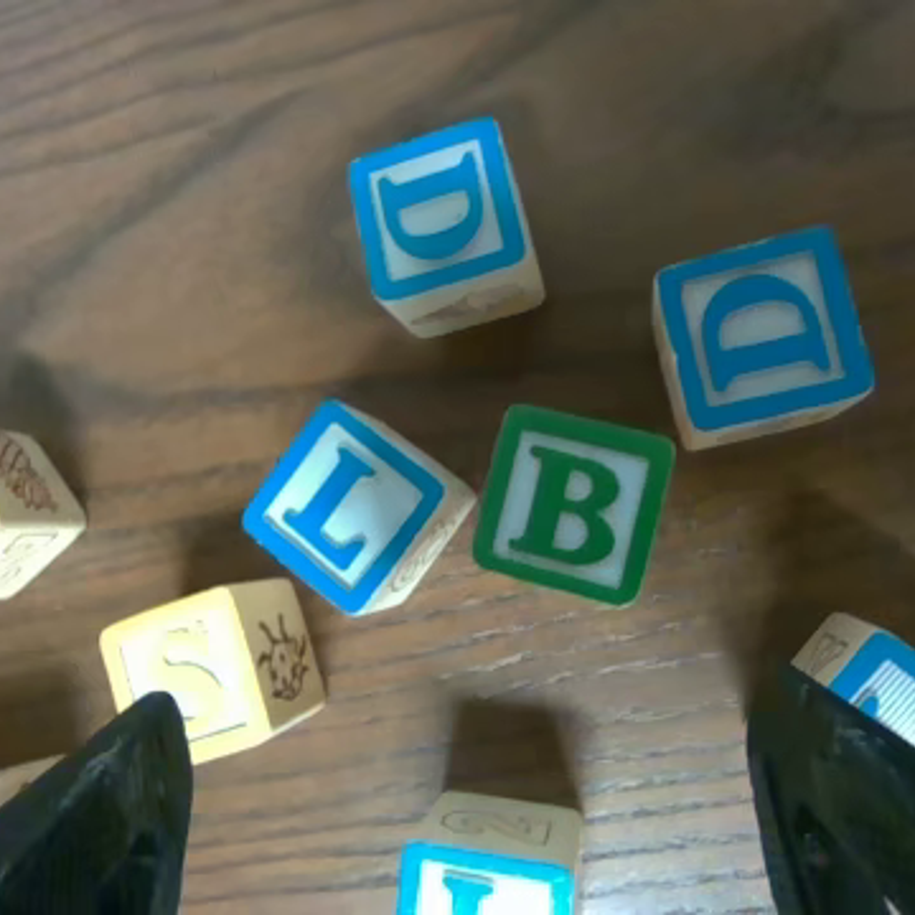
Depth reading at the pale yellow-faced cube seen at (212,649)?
~15.6 centimeters
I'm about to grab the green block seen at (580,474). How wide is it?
~3.0 centimeters
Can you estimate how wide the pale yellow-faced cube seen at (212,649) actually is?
~3.9 centimeters
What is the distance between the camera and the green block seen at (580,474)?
~14.3 centimeters
